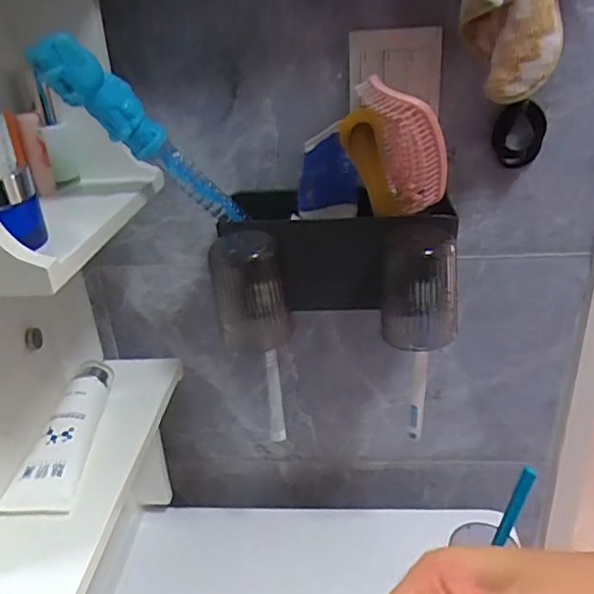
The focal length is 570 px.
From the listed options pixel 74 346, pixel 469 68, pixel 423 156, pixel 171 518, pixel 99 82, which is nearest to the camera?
pixel 99 82

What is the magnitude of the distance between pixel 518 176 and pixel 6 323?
0.485 meters

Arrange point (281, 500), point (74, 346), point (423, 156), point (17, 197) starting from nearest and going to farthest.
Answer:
1. point (17, 197)
2. point (423, 156)
3. point (74, 346)
4. point (281, 500)

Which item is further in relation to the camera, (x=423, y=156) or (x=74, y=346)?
(x=74, y=346)

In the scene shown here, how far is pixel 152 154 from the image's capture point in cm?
45.1

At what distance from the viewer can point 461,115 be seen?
51.8 cm

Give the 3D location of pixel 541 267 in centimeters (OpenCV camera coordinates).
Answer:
(26.0, -3.2, 60.3)

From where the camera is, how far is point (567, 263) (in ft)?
1.971

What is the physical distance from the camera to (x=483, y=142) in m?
0.535

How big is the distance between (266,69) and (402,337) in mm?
270

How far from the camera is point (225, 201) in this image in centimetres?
51.1

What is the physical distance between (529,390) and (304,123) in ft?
1.371

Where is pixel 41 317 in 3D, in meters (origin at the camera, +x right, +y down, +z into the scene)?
(-0.228, 0.018, 0.505)

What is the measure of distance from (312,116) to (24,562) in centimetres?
43.7

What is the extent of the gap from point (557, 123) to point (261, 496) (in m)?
0.586

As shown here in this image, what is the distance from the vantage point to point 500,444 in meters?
0.724

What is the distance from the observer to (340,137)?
0.458 m

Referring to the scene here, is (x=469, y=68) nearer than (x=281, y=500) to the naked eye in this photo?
Yes

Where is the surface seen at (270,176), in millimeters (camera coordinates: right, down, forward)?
(-26, -120, 568)

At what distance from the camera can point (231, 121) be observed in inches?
21.55

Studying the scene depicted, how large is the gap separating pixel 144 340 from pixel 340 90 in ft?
1.190

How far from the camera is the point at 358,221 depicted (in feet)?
1.629
